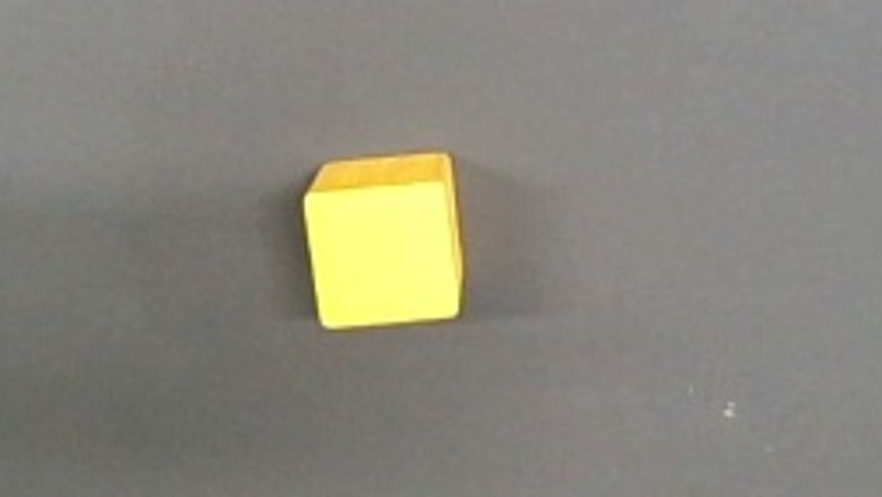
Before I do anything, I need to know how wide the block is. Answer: 5.4 centimetres, roughly.
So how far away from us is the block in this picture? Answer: I'd say 47.9 centimetres.
